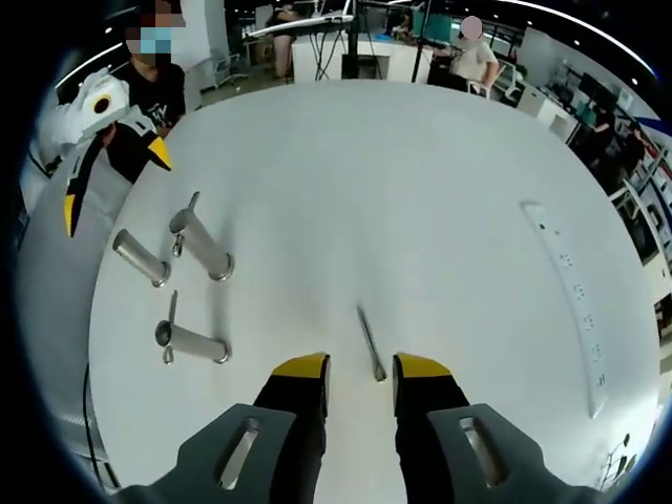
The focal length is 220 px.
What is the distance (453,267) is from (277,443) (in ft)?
0.55

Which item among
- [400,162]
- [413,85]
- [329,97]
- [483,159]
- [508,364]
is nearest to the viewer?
[508,364]

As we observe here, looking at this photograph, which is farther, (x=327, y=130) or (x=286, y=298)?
(x=327, y=130)

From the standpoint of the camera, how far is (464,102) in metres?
0.39

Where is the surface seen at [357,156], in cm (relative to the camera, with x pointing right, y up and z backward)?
(0.9, 11.4, -23.6)

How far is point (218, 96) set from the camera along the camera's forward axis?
232.4cm

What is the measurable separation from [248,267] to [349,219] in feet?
0.30

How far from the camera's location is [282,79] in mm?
2485

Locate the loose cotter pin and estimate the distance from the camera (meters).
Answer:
(370,344), 0.138 meters

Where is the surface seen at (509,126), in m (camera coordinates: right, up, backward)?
(0.381, 0.311, -0.358)

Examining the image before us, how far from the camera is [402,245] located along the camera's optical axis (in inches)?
7.01

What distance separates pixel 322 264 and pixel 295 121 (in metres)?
0.25

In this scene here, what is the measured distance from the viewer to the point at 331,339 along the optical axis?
14.0 centimetres

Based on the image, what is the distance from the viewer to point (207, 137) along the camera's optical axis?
276mm

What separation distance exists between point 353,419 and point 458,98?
0.64 metres

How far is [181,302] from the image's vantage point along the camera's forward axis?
145 mm

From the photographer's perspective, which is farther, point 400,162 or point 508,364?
point 400,162

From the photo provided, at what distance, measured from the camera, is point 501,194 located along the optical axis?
0.22 m
